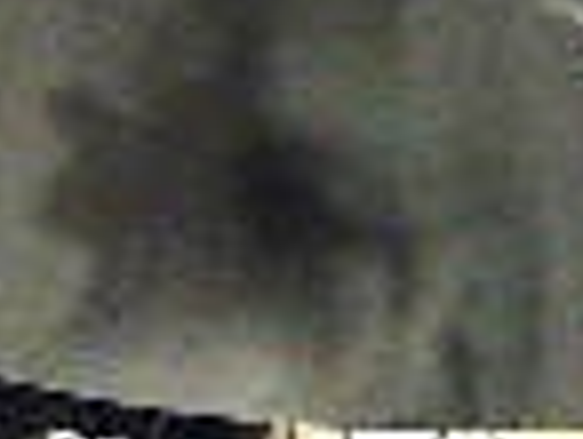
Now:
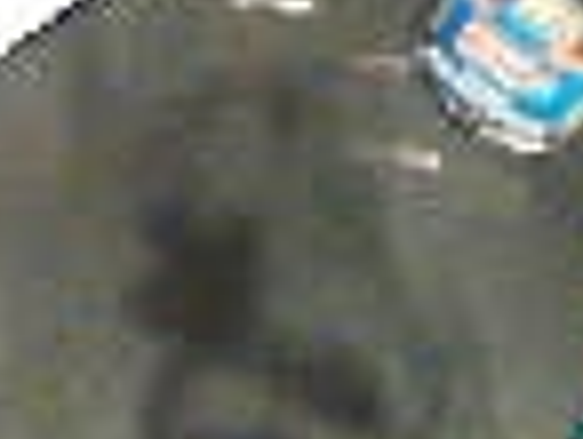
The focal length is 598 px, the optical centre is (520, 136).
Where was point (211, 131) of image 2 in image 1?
out of view
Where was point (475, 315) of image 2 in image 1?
out of view
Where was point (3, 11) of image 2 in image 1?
out of view
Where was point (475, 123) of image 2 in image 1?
out of view
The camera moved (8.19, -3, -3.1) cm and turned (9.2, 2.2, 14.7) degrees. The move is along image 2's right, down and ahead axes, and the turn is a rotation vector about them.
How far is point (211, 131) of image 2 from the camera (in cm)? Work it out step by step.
Match in image 1: out of view, so can't triangulate
Estimated depth: about 32.1 cm
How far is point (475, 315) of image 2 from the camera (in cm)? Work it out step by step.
Match in image 1: out of view, so can't triangulate
Estimated depth: about 34.1 cm
